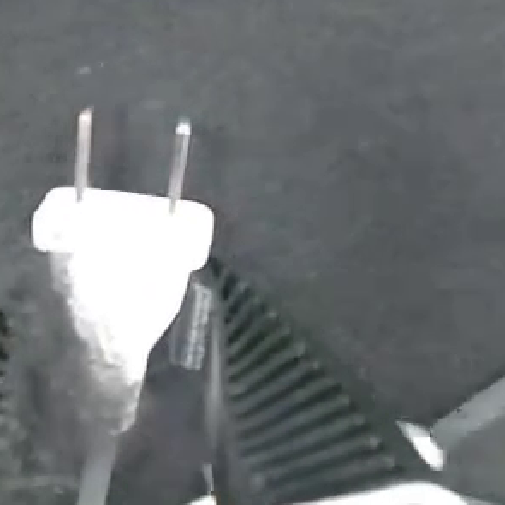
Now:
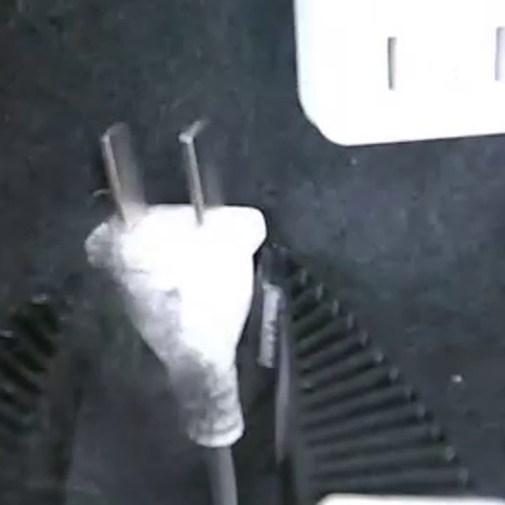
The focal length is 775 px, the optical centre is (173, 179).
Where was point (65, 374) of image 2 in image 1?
on the gripper
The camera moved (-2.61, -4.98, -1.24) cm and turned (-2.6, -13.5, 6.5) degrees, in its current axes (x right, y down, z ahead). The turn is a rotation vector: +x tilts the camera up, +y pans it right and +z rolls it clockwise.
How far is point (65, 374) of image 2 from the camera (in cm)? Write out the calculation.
Match in image 1: it moves with the camera, so can't triangulate
Estimated depth ≈ 10.7 cm
